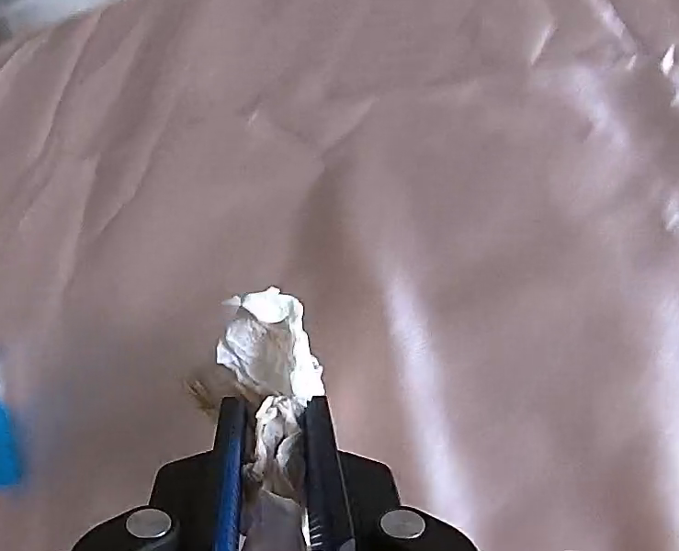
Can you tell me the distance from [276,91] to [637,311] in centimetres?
16.4

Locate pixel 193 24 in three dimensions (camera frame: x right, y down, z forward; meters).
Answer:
(-0.076, -0.137, 0.278)

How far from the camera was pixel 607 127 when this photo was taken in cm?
18.3

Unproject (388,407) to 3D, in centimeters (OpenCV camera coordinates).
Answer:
(1.3, 3.4, 14.3)

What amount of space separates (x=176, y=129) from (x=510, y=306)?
0.504 ft

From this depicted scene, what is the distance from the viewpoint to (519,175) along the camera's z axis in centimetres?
17.8

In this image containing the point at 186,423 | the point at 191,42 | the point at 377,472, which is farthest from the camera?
the point at 191,42

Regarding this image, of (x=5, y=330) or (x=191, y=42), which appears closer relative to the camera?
(x=5, y=330)

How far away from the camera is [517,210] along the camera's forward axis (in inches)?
6.69

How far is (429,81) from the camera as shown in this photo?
213mm

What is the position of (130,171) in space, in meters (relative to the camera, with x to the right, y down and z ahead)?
(-0.084, -0.043, 0.216)

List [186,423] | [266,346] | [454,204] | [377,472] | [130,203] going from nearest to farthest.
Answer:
1. [377,472]
2. [266,346]
3. [186,423]
4. [454,204]
5. [130,203]

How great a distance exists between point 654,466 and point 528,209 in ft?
0.282

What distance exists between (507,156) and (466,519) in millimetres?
117

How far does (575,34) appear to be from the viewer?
0.713ft

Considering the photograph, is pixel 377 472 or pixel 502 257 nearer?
pixel 377 472

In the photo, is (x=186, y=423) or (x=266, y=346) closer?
(x=266, y=346)

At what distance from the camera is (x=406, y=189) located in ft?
0.601

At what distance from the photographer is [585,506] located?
11.8 centimetres

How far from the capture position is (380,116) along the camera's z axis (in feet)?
0.675

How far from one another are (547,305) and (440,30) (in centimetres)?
14.2

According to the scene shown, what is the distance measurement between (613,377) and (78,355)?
16.0 cm

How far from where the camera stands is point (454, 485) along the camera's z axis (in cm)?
12.8
